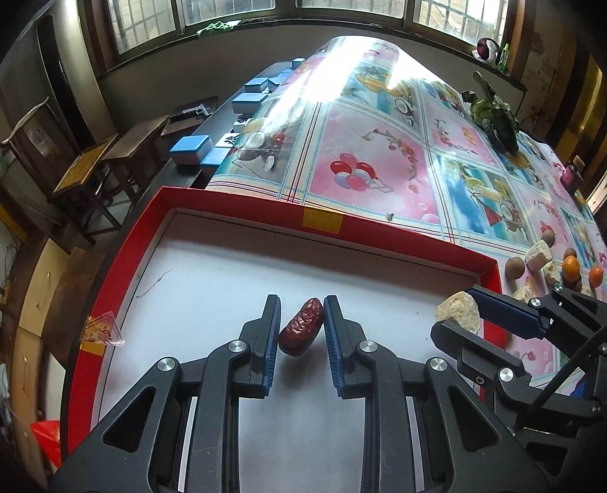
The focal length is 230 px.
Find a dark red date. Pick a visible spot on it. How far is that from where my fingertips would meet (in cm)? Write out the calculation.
Where the fingertips would meet: at (300, 308), depth ≈ 13.1 cm
Dark red date: at (300, 332), depth ≈ 10.3 cm
Ahead = object depth − fingertip depth = 10.3 − 13.1 = -2.8 cm
Right of the fingertips ≈ 0.0 cm
Down from the fingertips ≈ 0.4 cm
Total distance = √(ahead² + right² + down²) = √((-2.8)² + 0.0² + 0.4²) = 2.8 cm
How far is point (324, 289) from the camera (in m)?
0.148
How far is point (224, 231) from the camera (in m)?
0.168
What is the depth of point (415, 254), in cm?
15.0
